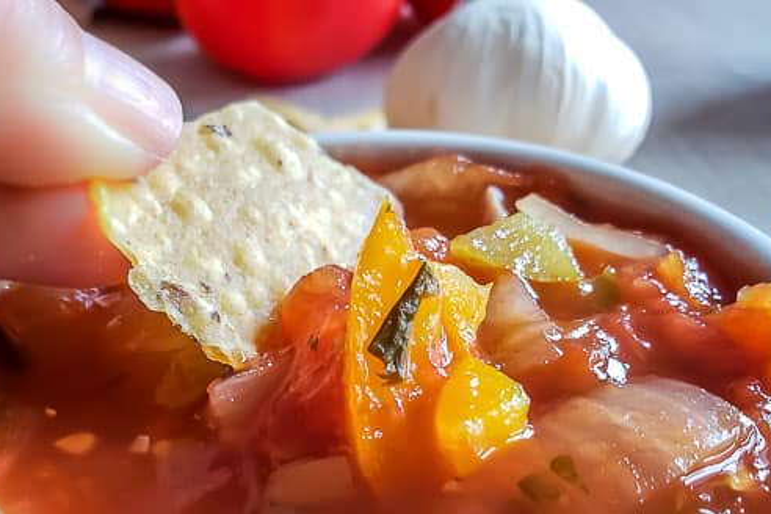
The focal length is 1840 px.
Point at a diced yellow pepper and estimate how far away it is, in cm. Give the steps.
Pixel: (430, 378)
Endpoints: (386, 206), (442, 478)
Span in pixels = √((442 − 386)² + (478 − 206)²) = 278 px
Actual span ≈ 2.7 cm
Depth = focal length × actual span ÷ span in pixels = 1840 × 2.7 ÷ 278 = 17.9 cm
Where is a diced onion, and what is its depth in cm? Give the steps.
Pixel: (593, 231)
Endpoints: (516, 202), (663, 256)
Span in pixels = √((663 − 516)² + (256 − 202)²) = 157 px
Actual span ≈ 1.8 cm
Depth = focal length × actual span ÷ span in pixels = 1840 × 1.8 ÷ 157 = 21.1 cm
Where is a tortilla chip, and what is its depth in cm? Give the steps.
Pixel: (235, 224)
Endpoints: (129, 281), (351, 168)
Span in pixels = √((351 − 129)² + (281 − 168)²) = 249 px
Actual span ≈ 2.7 cm
Depth = focal length × actual span ÷ span in pixels = 1840 × 2.7 ÷ 249 = 20.0 cm
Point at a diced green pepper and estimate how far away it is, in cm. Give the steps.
Pixel: (519, 249)
Endpoints: (452, 240), (575, 259)
Span in pixels = √((575 − 452)² + (259 − 240)²) = 124 px
Actual span ≈ 1.4 cm
Depth = focal length × actual span ÷ span in pixels = 1840 × 1.4 ÷ 124 = 20.8 cm
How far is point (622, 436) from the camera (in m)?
0.179
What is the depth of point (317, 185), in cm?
21.0
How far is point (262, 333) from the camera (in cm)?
19.3
